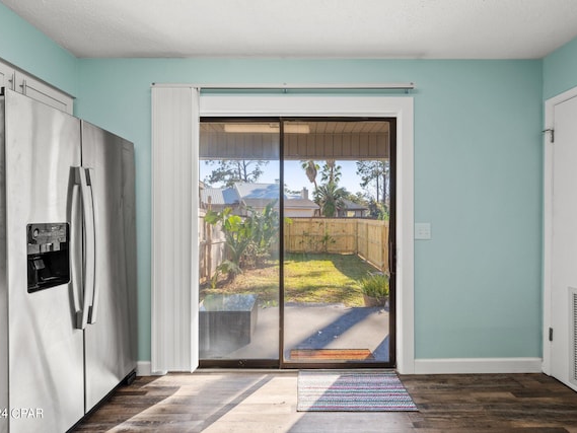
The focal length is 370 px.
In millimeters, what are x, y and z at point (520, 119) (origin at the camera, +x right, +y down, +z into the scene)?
(1852, -775, 2904)

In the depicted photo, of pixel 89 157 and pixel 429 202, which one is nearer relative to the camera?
pixel 89 157

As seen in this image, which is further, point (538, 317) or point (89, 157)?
point (538, 317)

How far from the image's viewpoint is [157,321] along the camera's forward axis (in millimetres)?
2867

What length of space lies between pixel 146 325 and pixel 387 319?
1944mm

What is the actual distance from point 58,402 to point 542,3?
139 inches

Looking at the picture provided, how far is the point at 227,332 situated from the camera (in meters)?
3.02

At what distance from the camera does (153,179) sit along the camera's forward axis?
288 centimetres

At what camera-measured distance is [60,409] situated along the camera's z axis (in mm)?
1962

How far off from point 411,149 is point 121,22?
2.24 metres

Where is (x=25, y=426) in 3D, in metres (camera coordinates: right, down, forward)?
(-1.22, 0.97, 1.73)

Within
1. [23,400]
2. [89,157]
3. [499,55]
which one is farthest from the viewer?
[499,55]

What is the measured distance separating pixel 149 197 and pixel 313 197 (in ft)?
4.28

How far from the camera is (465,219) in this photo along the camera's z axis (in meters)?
2.92

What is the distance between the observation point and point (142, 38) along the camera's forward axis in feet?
8.63

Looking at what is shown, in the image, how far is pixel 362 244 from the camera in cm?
302

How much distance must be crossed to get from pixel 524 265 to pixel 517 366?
2.64 ft

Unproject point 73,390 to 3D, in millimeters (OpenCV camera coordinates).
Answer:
(-1194, 970, 2071)

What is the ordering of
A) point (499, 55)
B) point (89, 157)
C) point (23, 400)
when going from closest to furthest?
point (23, 400)
point (89, 157)
point (499, 55)

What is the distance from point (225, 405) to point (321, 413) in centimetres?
64

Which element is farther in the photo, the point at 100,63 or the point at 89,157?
the point at 100,63

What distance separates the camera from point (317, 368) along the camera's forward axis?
2980 millimetres

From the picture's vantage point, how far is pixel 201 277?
301 centimetres
